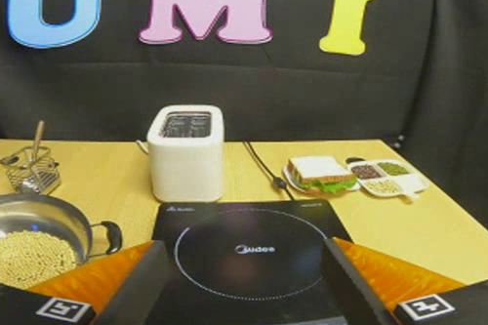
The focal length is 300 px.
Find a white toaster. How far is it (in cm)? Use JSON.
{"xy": [187, 128], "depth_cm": 51.7}
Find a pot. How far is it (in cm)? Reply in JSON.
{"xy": [5, 208], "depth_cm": 37.1}
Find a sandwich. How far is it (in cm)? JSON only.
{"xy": [317, 174], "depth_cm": 55.6}
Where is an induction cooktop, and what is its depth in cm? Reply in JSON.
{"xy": [244, 313], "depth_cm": 26.7}
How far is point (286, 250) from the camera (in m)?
0.371
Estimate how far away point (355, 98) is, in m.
0.967
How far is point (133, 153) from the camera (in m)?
0.758
